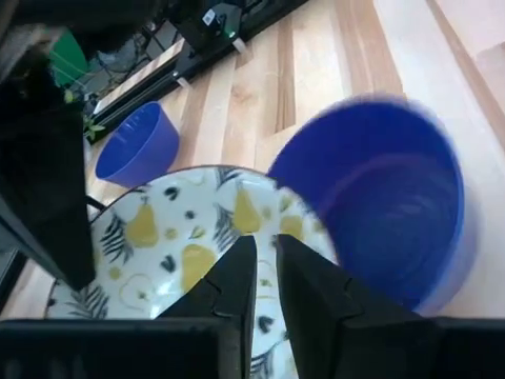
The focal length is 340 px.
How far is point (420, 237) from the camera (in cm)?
19.2
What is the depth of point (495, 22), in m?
0.24
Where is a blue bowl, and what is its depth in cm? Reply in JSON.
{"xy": [368, 164], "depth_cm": 22.0}
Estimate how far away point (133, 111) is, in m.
0.62
